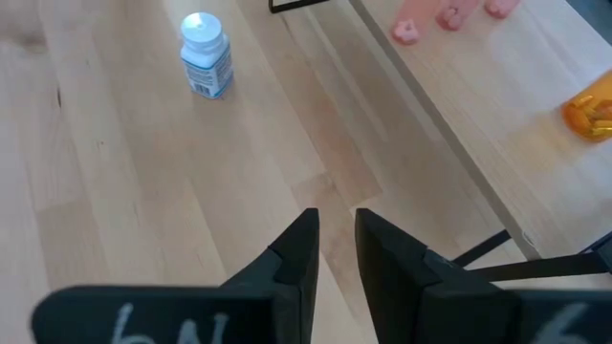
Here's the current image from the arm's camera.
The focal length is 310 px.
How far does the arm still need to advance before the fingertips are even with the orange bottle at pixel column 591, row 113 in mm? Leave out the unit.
125

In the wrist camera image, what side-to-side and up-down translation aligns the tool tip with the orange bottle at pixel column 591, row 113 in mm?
right 197, up 15

